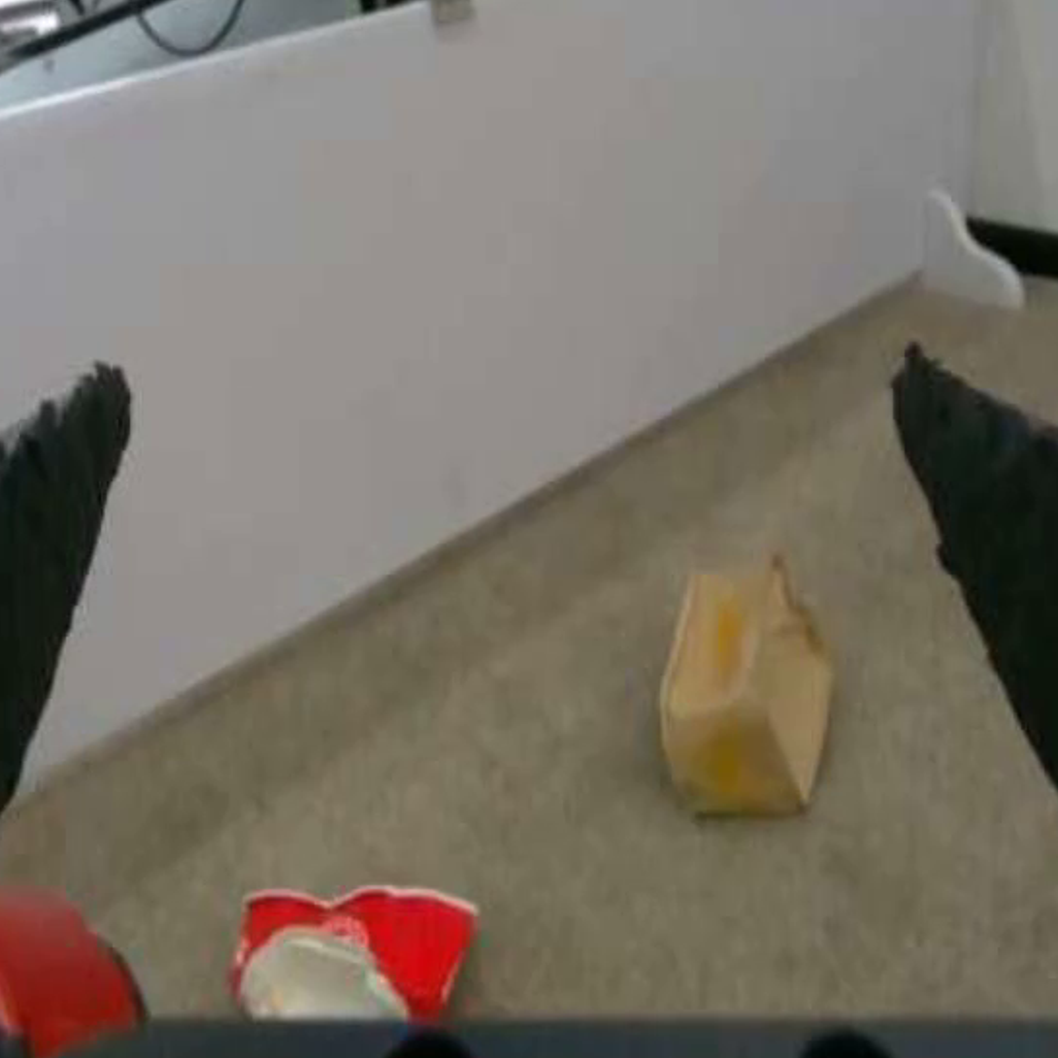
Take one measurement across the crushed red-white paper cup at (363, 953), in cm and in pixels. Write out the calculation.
True size: about 14.8 cm
Opposite edges: (236, 952), (465, 954)
Size in the image = sqrt((465 - 236)^2 + (954 - 952)^2) = 229 px
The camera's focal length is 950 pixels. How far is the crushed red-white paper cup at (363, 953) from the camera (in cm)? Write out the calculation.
Distance from the camera = focal length * true size / size in the image = 950 * 14.8 / 229 = 61.4 cm
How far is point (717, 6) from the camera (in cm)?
101.2
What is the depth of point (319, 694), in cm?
82.4
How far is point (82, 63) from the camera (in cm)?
104.4
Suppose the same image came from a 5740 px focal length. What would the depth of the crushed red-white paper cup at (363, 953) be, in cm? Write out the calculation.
Distance from the camera = focal length * true size / size in the image = 5740 * 14.8 / 229 = 371.0 cm
